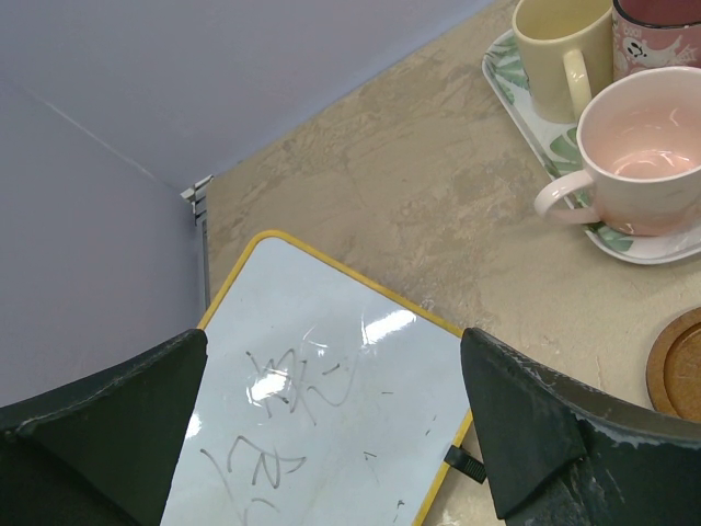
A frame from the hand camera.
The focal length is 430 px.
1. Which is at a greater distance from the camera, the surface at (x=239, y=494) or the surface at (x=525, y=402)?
the surface at (x=239, y=494)
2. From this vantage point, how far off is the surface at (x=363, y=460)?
about 305 mm
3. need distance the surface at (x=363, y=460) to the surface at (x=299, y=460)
about 46 mm
